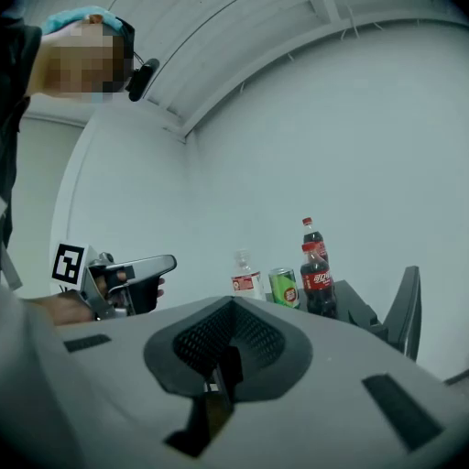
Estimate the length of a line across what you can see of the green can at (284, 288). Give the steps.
Physical size ≈ 6.3 cm
Edges: (271, 291), (297, 286)
Size in the image = sqrt((297 - 271)^2 + (291 - 286)^2) = 26 px
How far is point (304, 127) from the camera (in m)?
0.713
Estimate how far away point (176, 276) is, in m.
0.912
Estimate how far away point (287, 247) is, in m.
0.780
